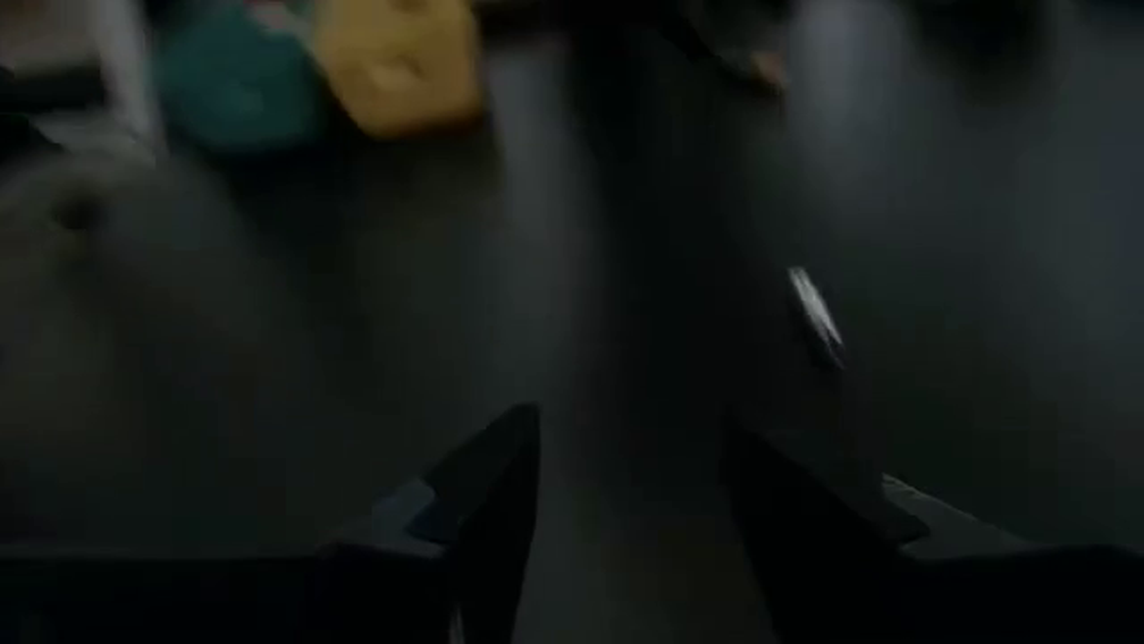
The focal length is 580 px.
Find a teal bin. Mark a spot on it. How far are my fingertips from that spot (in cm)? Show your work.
Where the fingertips would meet: at (633, 423), depth ≈ 10.9 cm
Teal bin: at (236, 81), depth ≈ 35.9 cm
Forward = object depth - fingertip depth = 35.9 - 10.9 = 25.0 cm
Right of the fingertips ≈ -22.3 cm
Down from the fingertips ≈ -17.0 cm
Straight-line distance = sqrt(forward^2 + right^2 + down^2) = sqrt(25.0^2 + (-22.3)^2 + (-17.0)^2) = 37.6 cm
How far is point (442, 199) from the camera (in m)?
0.345
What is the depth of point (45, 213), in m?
0.397
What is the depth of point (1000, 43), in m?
0.386
